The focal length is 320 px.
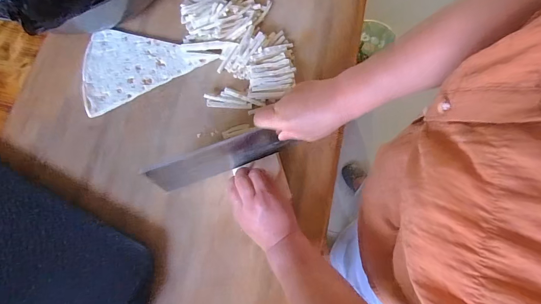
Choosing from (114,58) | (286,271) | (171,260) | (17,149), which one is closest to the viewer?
(286,271)

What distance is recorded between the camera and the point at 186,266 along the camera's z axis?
1.507 feet

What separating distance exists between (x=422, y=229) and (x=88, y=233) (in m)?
0.464

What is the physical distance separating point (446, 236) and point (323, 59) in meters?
0.416

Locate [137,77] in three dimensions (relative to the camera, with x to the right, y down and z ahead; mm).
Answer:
(-235, -132, 559)

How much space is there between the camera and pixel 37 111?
536 millimetres

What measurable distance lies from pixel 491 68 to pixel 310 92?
0.685ft

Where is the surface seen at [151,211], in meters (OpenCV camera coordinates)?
(-0.184, 0.092, 0.490)

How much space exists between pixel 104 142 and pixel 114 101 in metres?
0.073

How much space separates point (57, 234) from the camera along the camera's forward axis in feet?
1.541

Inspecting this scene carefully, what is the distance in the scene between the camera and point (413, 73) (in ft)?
1.091

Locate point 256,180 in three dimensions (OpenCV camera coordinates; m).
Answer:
(-0.019, 0.040, 0.445)

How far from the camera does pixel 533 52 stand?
18.7 cm

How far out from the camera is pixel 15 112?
533mm

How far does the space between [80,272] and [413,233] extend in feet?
1.478

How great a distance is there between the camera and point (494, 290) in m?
0.153

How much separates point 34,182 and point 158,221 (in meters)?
0.208

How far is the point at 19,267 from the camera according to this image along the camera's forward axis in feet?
1.472

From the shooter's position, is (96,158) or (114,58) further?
(114,58)

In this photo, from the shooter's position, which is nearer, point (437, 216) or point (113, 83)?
point (437, 216)

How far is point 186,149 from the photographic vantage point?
52.7 centimetres

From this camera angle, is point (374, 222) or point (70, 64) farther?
point (70, 64)

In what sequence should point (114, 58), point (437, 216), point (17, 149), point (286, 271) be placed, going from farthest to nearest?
point (114, 58) → point (17, 149) → point (286, 271) → point (437, 216)
